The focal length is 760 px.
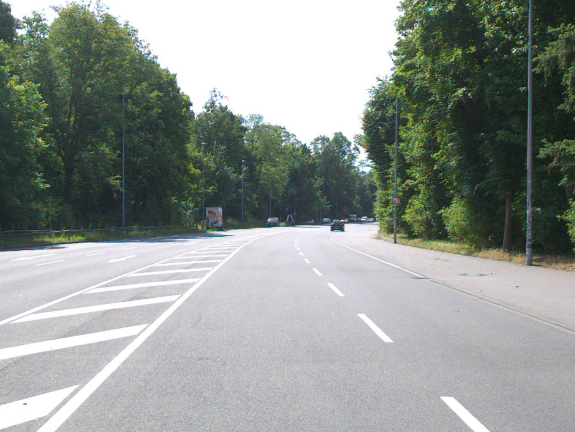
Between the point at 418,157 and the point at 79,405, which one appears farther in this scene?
the point at 418,157

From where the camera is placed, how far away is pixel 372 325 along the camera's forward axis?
11300 millimetres

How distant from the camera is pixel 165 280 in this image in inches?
709

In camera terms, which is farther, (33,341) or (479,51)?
(479,51)

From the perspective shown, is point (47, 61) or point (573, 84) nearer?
point (573, 84)

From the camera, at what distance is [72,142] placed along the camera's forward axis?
60.7 meters

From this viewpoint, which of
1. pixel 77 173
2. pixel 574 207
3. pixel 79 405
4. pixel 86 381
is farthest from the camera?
pixel 77 173

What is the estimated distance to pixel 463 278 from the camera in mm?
20770

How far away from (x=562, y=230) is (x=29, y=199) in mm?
34997

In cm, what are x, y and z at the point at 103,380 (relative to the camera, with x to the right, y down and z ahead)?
(-171, 146, 703)

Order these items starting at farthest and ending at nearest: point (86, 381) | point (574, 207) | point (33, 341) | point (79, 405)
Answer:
point (574, 207) → point (33, 341) → point (86, 381) → point (79, 405)

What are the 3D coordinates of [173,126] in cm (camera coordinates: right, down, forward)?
(-1105, -824, 7323)

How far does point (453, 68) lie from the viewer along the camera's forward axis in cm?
3453

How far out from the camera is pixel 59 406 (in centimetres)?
606

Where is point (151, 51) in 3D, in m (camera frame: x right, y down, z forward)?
(-12.54, -14.41, 69.79)

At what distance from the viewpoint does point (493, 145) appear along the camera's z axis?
33.6 metres

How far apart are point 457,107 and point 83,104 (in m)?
34.3

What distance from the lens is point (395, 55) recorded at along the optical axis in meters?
53.8

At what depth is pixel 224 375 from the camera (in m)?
7.49

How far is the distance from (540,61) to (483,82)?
6606 mm

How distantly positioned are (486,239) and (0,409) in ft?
112

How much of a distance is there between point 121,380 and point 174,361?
1101 mm

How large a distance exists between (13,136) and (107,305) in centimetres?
3271
